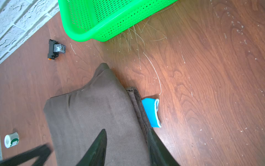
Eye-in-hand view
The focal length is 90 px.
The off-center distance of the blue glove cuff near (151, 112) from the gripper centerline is 6.2 cm to the right.
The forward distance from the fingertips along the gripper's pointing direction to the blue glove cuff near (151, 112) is 11.3 cm.
